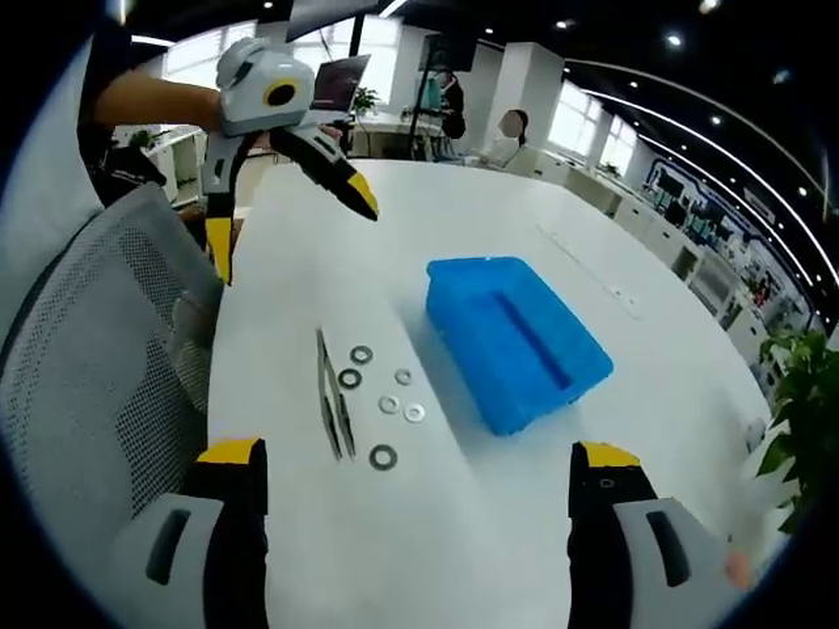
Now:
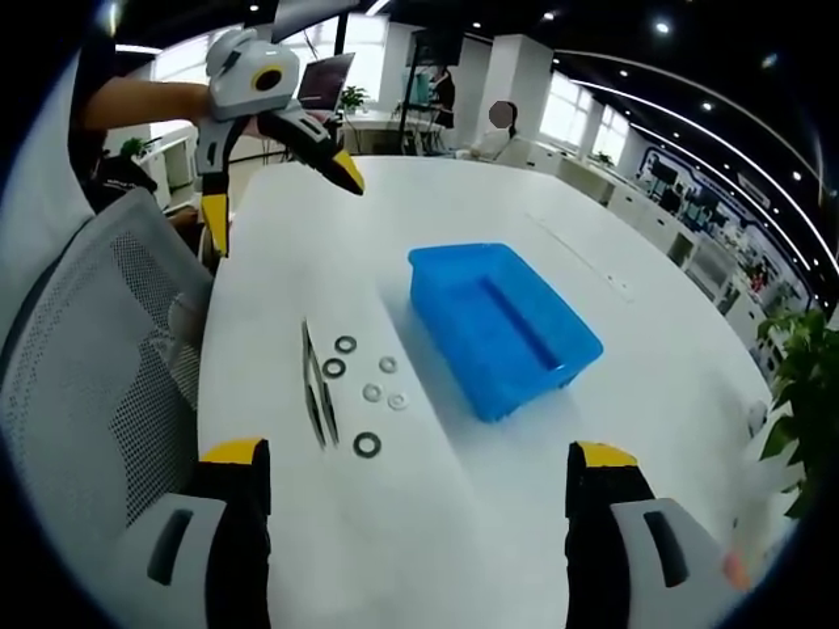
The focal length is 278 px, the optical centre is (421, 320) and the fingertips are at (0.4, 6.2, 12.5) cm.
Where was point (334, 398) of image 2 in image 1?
[350, 410]
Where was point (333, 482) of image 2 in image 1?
[348, 493]
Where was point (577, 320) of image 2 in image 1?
[591, 339]
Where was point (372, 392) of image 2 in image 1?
[388, 404]
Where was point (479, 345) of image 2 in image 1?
[494, 359]
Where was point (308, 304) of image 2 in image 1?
[322, 313]
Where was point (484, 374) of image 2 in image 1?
[498, 388]
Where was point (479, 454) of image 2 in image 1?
[491, 466]
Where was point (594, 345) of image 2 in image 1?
[605, 363]
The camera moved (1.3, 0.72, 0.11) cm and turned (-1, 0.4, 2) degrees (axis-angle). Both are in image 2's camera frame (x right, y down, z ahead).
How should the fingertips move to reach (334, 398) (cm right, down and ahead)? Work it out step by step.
Same point in image 1: (350, 410)
Lens distortion: too large to triangulate
Estimated depth: about 19.8 cm
Right of the camera: about -6.6 cm
Down from the camera: about 5.9 cm
Offset = (right, down, depth) - fingertips = (-6.6, 5.9, 19.8) - (0.4, 6.2, 12.5) = (-7.0, -0.3, 7.3) cm
Between the fingers? no
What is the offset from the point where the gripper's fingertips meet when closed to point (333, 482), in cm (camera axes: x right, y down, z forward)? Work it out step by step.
Same point in image 1: (348, 493)
Lens distortion: too large to triangulate
Estimated depth: about 15.4 cm
Right of the camera: about -5.8 cm
Down from the camera: about 10.7 cm
Offset = (right, down, depth) - fingertips = (-5.8, 10.7, 15.4) - (0.4, 6.2, 12.5) = (-6.2, 4.5, 2.9) cm
Between the fingers? no
